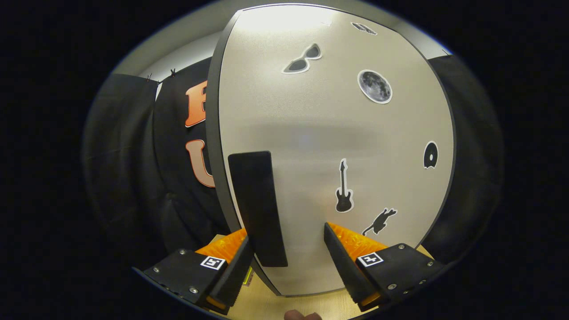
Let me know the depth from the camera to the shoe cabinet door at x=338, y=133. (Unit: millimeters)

125 millimeters

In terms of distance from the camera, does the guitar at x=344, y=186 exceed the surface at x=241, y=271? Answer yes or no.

Yes

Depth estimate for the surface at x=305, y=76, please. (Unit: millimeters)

115 millimeters

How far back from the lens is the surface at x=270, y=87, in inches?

5 inches

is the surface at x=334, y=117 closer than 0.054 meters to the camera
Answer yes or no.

No

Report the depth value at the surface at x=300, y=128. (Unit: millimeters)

124 millimeters

